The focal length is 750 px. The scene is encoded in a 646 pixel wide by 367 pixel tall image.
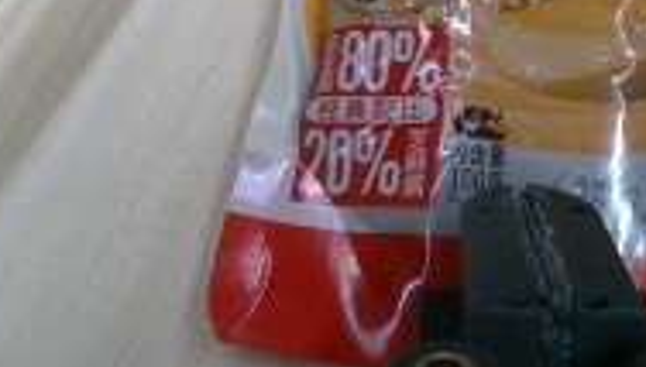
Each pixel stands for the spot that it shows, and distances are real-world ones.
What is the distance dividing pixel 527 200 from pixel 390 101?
0.028 metres

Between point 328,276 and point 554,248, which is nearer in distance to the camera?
point 554,248

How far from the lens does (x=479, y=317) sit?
0.235 ft

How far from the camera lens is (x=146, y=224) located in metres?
0.127

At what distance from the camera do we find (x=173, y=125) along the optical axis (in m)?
0.133

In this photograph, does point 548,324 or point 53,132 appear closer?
point 548,324

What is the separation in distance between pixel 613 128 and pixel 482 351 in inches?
2.23

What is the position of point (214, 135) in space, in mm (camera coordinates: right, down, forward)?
(-18, -8, 132)

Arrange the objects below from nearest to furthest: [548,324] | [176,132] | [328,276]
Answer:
[548,324] → [328,276] → [176,132]

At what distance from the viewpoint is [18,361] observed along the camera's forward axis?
120 mm

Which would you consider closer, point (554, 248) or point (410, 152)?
point (554, 248)

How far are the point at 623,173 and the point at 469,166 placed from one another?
0.024 m

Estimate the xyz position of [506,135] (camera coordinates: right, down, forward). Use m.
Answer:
(0.028, -0.007, 0.110)

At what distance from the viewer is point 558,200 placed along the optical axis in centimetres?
9.9

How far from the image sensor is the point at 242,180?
4.77 inches

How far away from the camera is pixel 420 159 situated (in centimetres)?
11.2

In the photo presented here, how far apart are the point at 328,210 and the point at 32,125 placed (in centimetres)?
5.4

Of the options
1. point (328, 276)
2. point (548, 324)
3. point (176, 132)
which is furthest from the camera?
point (176, 132)

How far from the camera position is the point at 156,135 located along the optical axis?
133mm

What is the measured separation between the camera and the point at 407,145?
11.3 cm

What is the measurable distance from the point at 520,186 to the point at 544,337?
0.042 metres

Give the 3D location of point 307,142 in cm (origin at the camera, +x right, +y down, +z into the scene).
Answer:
(-0.2, -0.6, 12.1)
